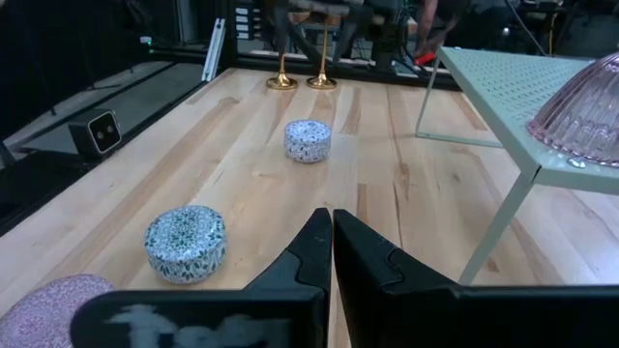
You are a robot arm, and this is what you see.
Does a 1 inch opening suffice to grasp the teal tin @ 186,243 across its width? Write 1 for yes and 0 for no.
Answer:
0
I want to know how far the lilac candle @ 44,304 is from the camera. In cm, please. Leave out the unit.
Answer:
18.8
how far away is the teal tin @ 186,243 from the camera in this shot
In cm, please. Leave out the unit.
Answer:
23.5
